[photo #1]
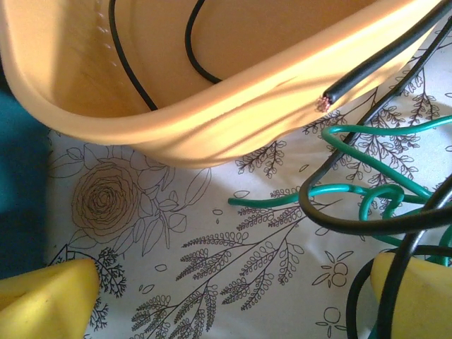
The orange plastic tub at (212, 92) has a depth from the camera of 6.2 cm.
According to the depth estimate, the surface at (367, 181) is 11.1 cm from the camera.
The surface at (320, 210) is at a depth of 11.2 cm.
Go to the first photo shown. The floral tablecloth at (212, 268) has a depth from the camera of 11.5 cm.
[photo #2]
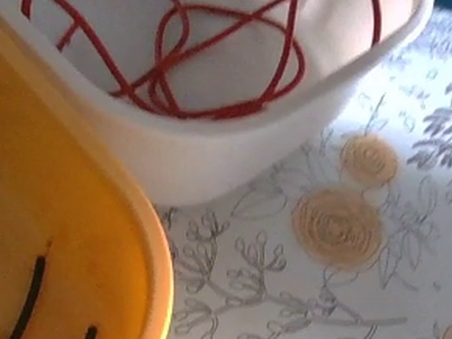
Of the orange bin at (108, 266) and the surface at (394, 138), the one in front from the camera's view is the orange bin at (108, 266).
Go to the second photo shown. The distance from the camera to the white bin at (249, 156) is 21.3 cm.
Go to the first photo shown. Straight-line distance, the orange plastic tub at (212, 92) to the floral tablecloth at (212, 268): 7.9 cm.
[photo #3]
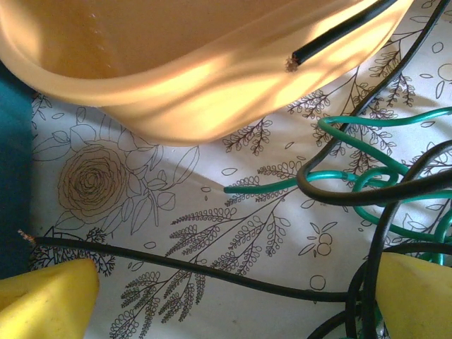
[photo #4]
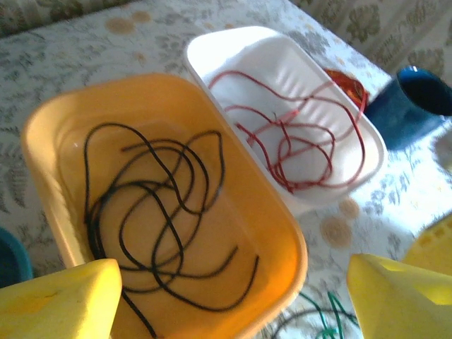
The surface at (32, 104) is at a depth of 30.0 cm.
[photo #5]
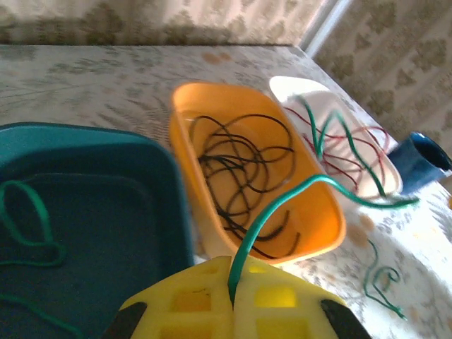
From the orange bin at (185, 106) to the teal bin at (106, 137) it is 12.5 cm.
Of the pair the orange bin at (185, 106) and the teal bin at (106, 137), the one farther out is the orange bin.
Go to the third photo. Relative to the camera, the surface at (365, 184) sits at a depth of 11.1 cm.
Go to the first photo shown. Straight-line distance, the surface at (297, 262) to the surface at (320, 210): 2.3 cm.
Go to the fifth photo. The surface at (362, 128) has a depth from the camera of 45.8 cm.
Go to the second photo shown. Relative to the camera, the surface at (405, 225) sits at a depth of 25.9 cm.
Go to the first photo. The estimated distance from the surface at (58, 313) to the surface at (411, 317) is 9.7 cm.
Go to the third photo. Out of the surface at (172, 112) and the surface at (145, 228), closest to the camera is the surface at (172, 112).
